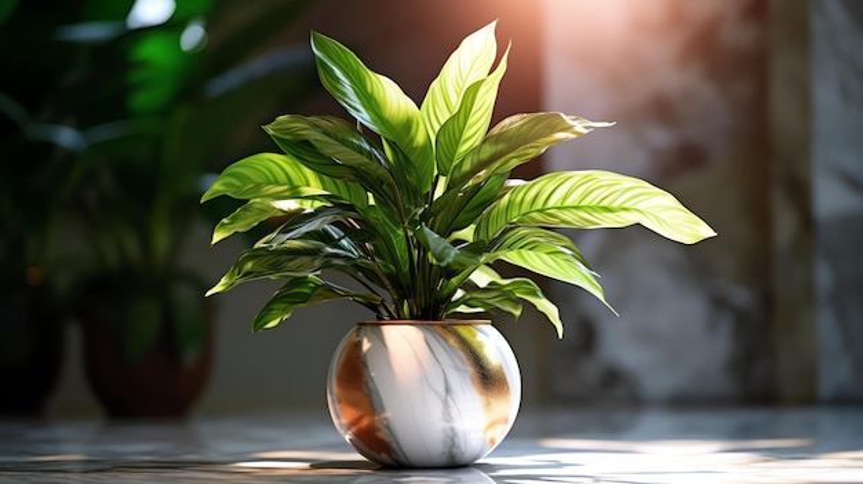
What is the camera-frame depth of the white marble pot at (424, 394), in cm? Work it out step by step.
Edges: (326, 394), (522, 394)
Real span across the line of sight ≈ 18.0 cm
Span in the image = 522 - 326 = 196 px
Focal length ≈ 1860 px
Depth = focal length × real span / span in the image = 1860 × 18.0 / 196 = 170.8 cm
